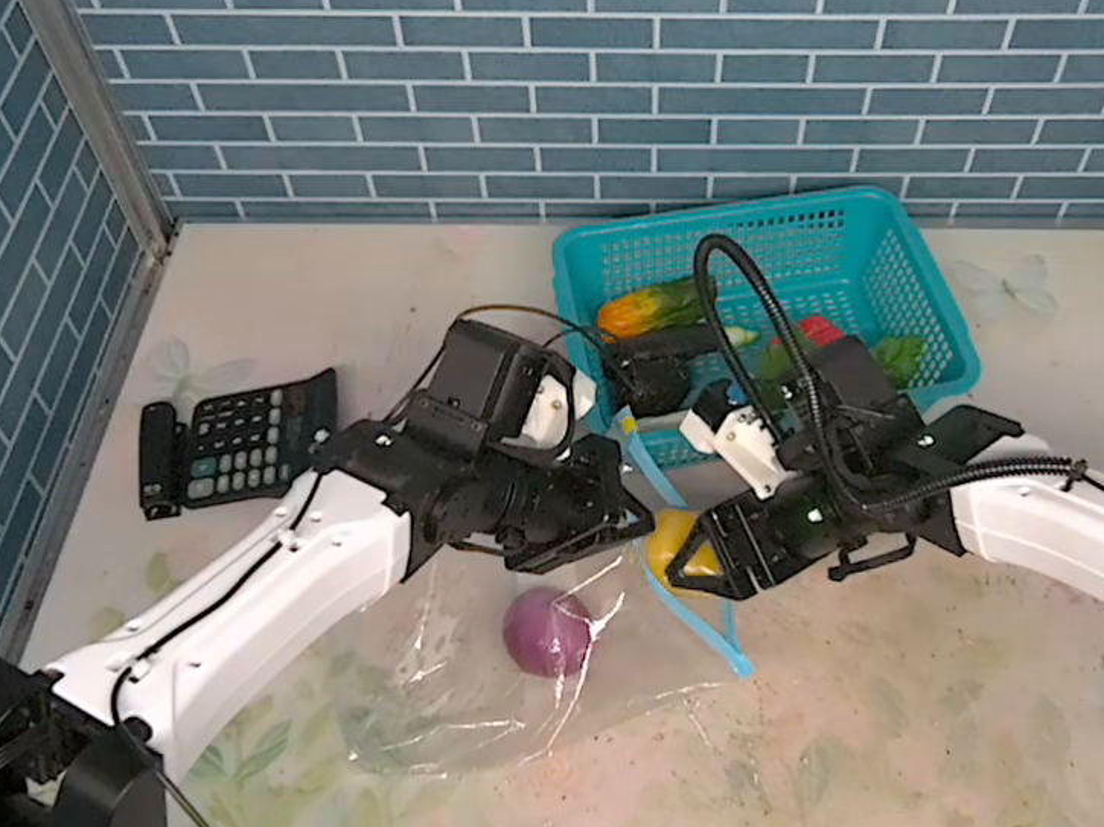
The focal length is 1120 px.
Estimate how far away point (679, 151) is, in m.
1.197
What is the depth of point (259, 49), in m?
1.093
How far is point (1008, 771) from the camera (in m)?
0.864
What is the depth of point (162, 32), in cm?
107.8
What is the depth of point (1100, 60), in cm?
110.9
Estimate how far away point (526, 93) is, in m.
1.132
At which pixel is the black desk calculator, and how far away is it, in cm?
(221, 425), 104.8 cm
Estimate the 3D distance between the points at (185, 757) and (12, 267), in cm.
68.8
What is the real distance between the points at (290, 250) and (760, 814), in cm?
76.0
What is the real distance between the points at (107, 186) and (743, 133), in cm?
67.4
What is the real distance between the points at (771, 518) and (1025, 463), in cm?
20.5
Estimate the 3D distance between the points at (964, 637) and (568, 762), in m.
0.342
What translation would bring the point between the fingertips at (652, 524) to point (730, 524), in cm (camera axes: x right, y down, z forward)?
5.3, -0.9, -5.2
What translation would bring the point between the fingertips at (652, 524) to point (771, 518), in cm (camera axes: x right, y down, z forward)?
8.2, -1.2, -4.7
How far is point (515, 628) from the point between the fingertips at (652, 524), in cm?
14.8
